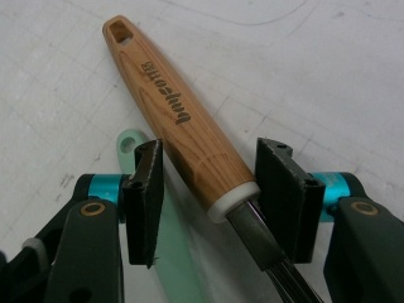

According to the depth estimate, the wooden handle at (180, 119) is 9.5 centimetres from the camera.
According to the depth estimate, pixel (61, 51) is 16.5 centimetres from the camera.
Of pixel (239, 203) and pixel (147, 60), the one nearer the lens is pixel (239, 203).
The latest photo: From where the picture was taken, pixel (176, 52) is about 13.9 centimetres away.
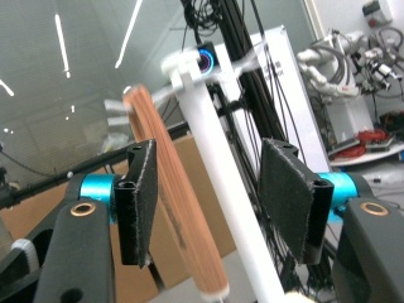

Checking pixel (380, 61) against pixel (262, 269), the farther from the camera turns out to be pixel (380, 61).
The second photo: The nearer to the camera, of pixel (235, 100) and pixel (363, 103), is pixel (235, 100).
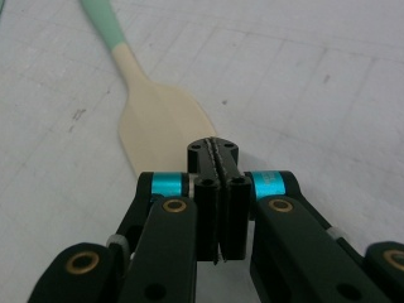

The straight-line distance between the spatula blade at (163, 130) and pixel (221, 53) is 5.0 centimetres.
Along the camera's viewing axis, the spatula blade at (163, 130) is 13.0 centimetres out.
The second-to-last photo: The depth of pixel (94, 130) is 242.5 centimetres.
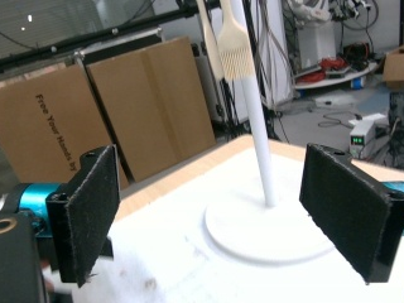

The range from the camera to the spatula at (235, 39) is 31.5 centimetres.
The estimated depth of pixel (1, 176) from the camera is 222.2 centimetres.
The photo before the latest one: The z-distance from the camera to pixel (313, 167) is 10.6 centimetres.
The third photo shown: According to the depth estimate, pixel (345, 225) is 9.6 centimetres from the camera.
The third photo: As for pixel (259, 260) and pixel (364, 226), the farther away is pixel (364, 226).
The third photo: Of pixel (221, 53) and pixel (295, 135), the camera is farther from pixel (221, 53).
